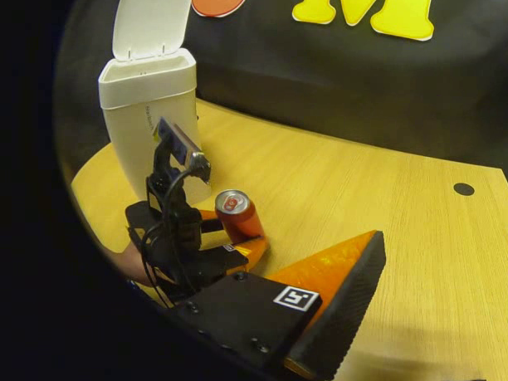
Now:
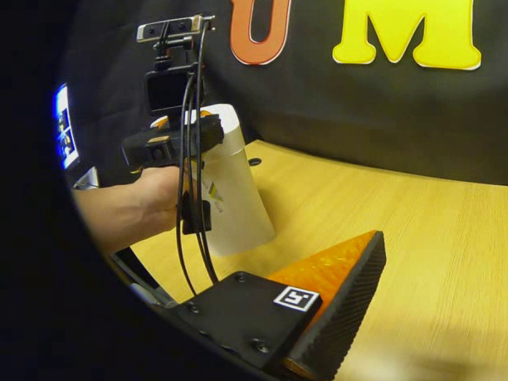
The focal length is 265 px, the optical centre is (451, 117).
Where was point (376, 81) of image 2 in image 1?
[329, 43]
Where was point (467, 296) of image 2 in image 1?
[406, 257]
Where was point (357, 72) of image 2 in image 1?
[313, 32]
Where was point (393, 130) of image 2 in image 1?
[335, 94]
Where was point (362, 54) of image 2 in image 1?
[321, 14]
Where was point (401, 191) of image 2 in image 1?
[336, 156]
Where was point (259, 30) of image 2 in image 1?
out of view
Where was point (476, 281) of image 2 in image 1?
[413, 243]
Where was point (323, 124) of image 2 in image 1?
[268, 83]
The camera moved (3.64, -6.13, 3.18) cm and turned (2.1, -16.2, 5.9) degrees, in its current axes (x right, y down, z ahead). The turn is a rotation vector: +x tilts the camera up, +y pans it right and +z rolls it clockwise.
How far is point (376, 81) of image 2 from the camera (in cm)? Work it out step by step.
Match in image 1: (329, 43)
Lens distortion: too large to triangulate
Estimated depth ≈ 61.9 cm
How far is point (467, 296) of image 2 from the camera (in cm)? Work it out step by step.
Match in image 1: (406, 257)
Lens distortion: too large to triangulate
Estimated depth ≈ 36.9 cm
